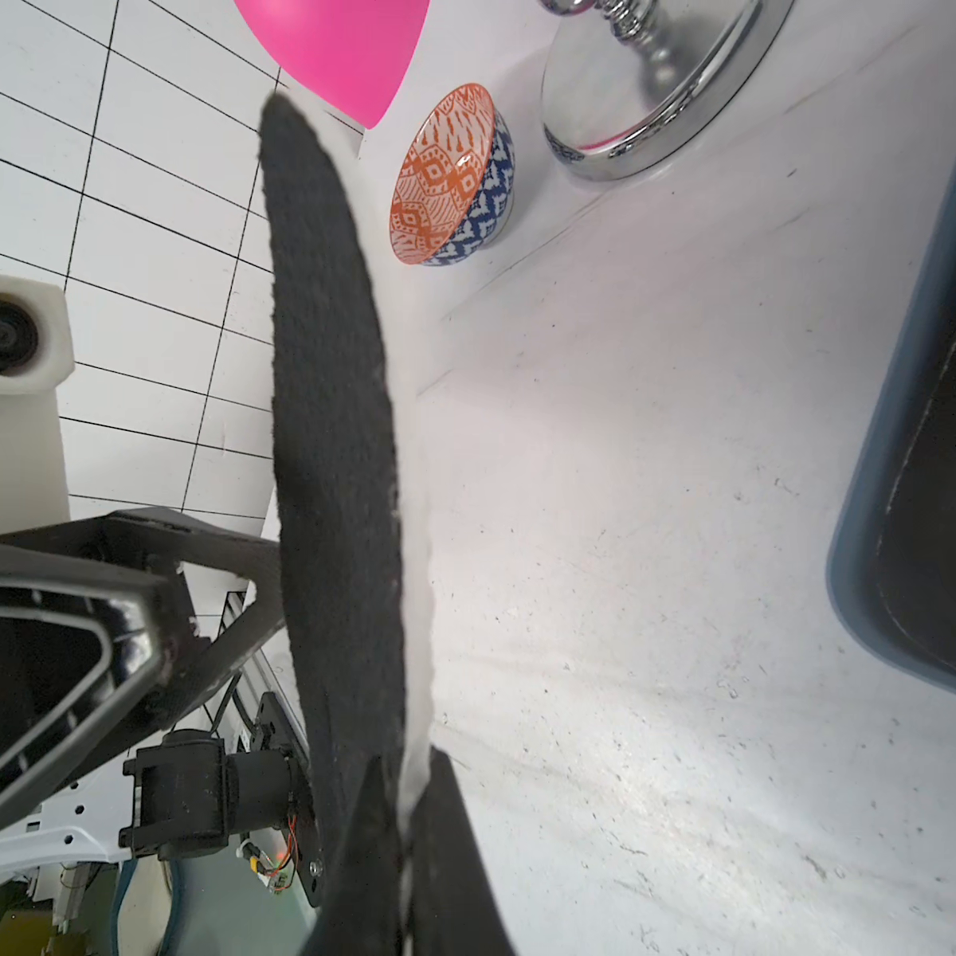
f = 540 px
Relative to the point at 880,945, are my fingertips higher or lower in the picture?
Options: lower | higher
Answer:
higher
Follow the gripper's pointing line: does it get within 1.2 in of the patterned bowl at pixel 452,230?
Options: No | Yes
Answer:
No
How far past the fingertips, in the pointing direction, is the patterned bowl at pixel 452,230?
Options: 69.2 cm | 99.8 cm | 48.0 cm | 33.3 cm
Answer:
33.3 cm
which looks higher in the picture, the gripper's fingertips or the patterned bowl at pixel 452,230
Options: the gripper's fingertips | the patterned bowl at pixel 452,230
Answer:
the patterned bowl at pixel 452,230
